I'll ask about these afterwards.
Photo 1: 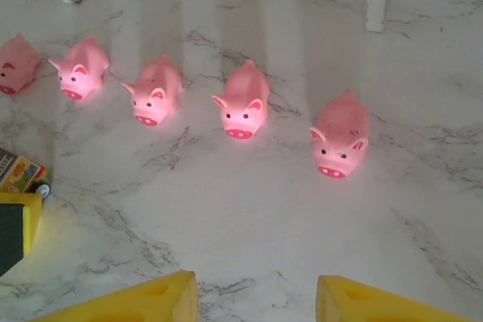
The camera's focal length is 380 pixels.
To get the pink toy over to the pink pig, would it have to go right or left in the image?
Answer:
left
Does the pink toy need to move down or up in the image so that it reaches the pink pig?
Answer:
up
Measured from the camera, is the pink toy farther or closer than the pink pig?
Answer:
closer
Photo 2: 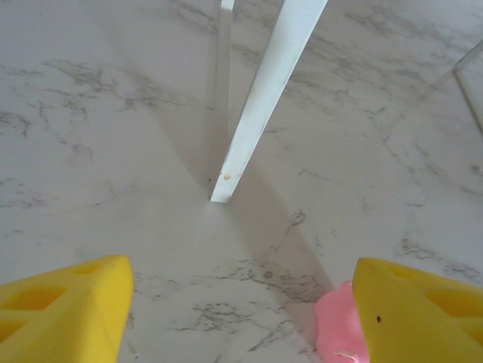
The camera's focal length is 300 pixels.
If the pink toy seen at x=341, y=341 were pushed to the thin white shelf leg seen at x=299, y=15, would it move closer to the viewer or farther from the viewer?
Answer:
closer
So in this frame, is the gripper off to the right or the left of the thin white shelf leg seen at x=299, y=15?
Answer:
left
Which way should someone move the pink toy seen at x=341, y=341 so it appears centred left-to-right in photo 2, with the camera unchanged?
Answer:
left
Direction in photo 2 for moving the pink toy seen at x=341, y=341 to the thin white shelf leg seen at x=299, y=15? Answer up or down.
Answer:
up
